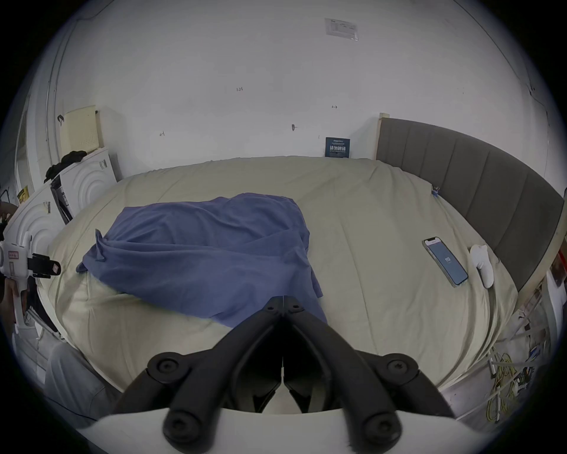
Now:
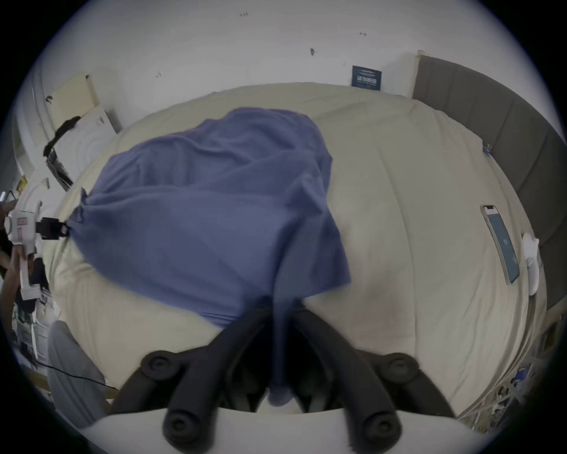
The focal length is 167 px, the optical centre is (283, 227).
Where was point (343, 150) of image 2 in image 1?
[316, 224]
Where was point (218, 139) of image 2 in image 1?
[235, 216]
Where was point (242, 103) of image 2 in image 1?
[241, 181]
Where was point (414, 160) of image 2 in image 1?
[366, 222]
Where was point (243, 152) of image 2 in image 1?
[255, 228]
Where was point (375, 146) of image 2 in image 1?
[338, 218]
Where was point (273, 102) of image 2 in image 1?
[266, 182]
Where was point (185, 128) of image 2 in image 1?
[198, 198]
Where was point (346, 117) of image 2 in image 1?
[319, 196]
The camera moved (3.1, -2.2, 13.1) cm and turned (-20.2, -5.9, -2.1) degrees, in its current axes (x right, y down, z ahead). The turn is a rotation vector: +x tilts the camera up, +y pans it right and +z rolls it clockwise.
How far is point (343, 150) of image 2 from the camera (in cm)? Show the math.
Match in image 1: (316, 224)
Lens distortion: too large to triangulate
Estimated depth ≈ 21.7 cm
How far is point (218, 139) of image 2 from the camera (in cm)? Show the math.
Match in image 1: (235, 216)
Lens distortion: too large to triangulate
Estimated depth ≈ 22.7 cm
